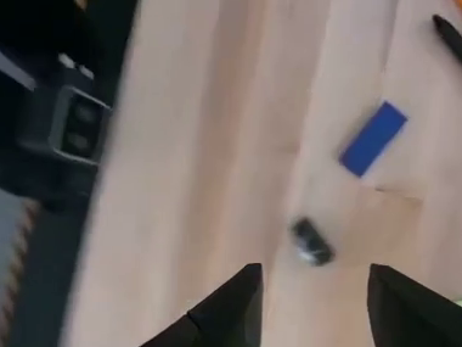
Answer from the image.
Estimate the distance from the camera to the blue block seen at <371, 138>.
approx. 26.5 centimetres
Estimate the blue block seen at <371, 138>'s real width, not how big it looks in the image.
approx. 1.9 centimetres
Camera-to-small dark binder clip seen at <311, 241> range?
approx. 26.6 centimetres
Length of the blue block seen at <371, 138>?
approx. 5.1 centimetres
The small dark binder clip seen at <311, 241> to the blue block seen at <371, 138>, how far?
approx. 8.0 centimetres
